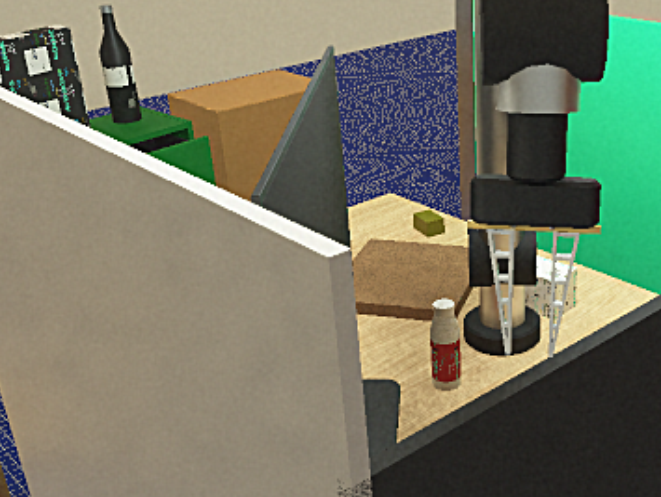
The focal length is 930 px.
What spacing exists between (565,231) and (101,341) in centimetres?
59.6

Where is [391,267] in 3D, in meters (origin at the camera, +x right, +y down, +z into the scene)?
(0.112, 0.033, 1.679)

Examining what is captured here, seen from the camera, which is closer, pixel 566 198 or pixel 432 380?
pixel 566 198

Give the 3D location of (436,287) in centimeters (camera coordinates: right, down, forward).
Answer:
(18.3, 6.7, 158.9)

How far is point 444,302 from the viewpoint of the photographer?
1306mm

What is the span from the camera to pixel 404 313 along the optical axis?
1543 millimetres

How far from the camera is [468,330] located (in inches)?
56.30

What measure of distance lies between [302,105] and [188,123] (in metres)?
1.536

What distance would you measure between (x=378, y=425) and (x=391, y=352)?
0.209 m

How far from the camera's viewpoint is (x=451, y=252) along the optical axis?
5.627ft

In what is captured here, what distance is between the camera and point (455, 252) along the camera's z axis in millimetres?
1714

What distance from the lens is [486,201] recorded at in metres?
0.814

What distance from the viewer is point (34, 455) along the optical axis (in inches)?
64.75

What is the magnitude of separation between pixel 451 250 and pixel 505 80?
0.955m

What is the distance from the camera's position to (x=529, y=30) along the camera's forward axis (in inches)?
29.30
